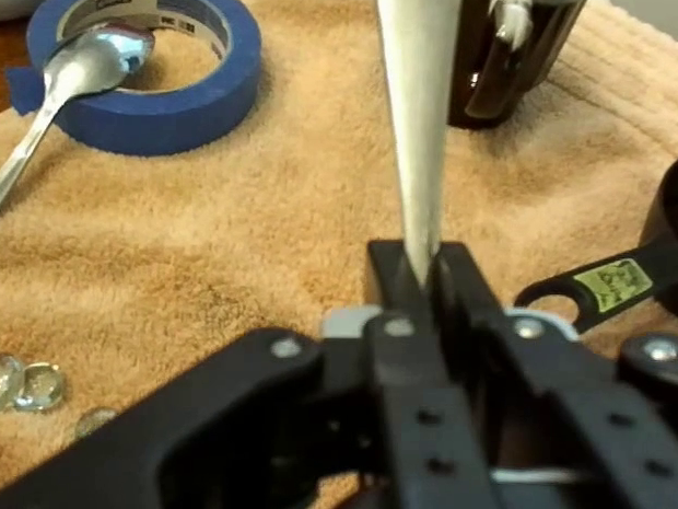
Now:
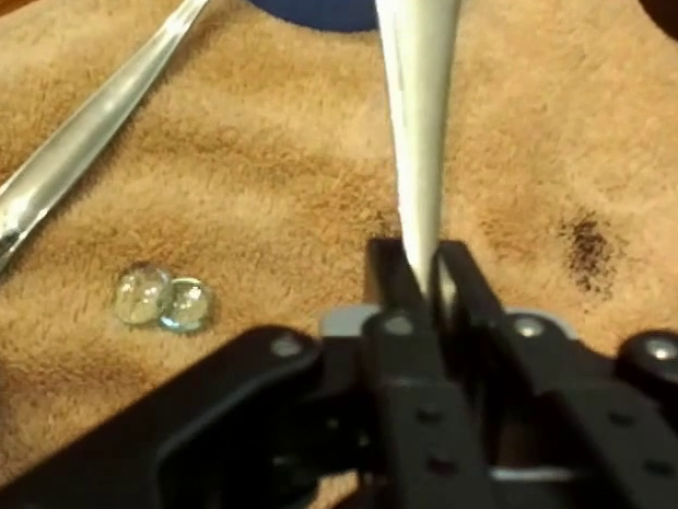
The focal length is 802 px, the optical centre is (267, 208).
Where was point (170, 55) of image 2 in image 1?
[11, 186]
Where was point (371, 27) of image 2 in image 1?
[190, 148]
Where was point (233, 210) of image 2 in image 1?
[78, 302]
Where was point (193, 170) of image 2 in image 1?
[40, 276]
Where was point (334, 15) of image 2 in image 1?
[155, 139]
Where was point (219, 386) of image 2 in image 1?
on the gripper
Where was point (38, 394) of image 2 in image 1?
out of view
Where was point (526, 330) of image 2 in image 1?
on the gripper
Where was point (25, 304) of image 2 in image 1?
out of view
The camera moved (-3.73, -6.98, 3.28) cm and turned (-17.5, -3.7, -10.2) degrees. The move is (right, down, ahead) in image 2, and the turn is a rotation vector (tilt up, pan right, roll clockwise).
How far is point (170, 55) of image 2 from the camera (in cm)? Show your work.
Same point in image 1: (11, 186)
Lens distortion: small
With the camera's turn undone = (11, 186) rotated by (17.5, 3.7, 10.2) degrees = (83, -109)
Shift in y = -109 - 55 = -164 px
Pixels from centre = -109 - 208 = -317 px
Depth = (focal length * move down - pixels from centre * move ahead) / shift = (802 * (-6.98) - (-317) * 3.28) / (-164) = (-5597.96 - (-1039.76)) / (-164) = -4558.2 / (-164) = 27.8 cm
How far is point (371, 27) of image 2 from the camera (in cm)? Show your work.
Same point in image 1: (190, 148)
Lens distortion: small
With the camera's turn undone = (190, 148) rotated by (17.5, 3.7, 10.2) degrees = (274, -120)
Shift in y = -120 - 27 = -147 px
Pixels from centre = -120 - 208 = -328 px
Depth = (focal length * move down - pixels from centre * move ahead) / shift = (802 * (-6.98) - (-328) * 3.28) / (-147) = (-5597.96 - (-1075.84)) / (-147) = -4522.12 / (-147) = 30.8 cm
